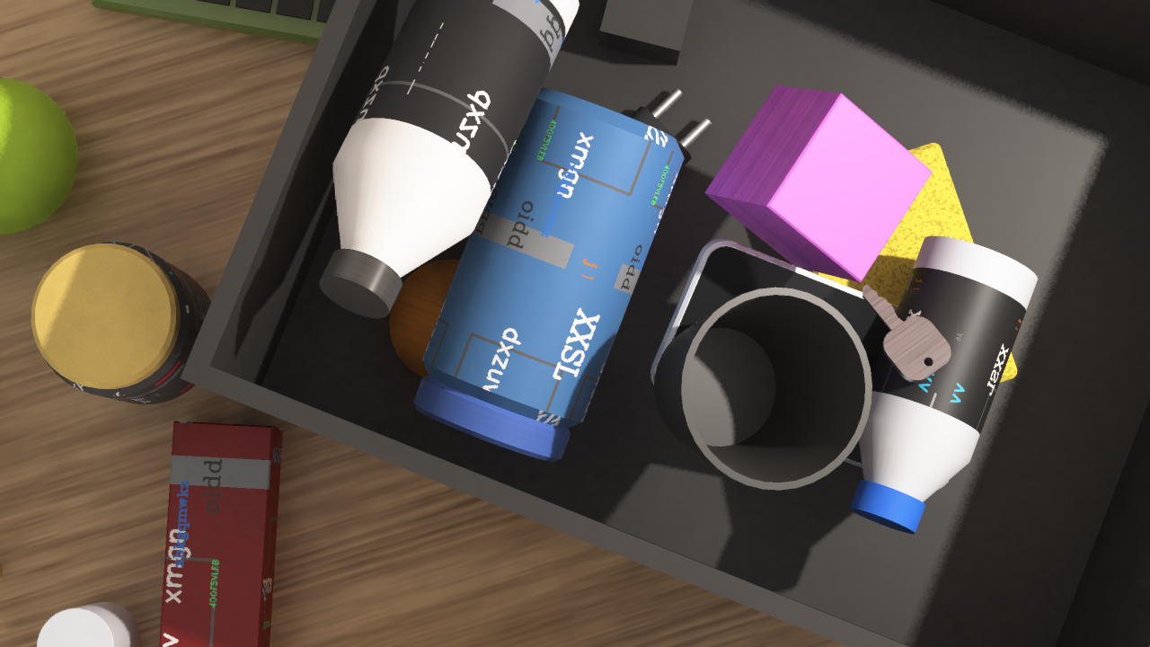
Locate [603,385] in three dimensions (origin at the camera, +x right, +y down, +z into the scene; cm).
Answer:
(1.3, 2.8, 113.8)

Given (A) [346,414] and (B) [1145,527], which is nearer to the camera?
(B) [1145,527]

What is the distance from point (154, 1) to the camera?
1139 mm

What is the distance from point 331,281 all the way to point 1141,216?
1.317 ft

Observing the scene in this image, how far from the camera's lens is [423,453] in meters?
0.97

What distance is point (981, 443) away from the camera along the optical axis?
44.74 inches

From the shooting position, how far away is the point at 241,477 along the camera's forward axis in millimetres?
1096

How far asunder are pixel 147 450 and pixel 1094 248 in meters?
0.45

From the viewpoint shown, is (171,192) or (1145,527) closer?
(1145,527)

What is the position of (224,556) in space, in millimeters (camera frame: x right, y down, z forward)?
(-155, 103, 1094)

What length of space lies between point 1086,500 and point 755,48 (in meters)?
0.26

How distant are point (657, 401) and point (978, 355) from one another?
13.8cm

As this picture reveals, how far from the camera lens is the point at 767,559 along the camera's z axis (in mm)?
1132

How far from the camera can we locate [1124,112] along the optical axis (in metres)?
1.15

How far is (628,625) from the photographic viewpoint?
44.60 inches

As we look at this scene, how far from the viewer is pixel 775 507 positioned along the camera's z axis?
113.4 centimetres

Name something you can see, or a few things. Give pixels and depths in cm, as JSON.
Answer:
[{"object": "key", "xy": [909, 341], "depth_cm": 104.3}, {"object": "jar", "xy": [548, 276], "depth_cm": 101.2}]
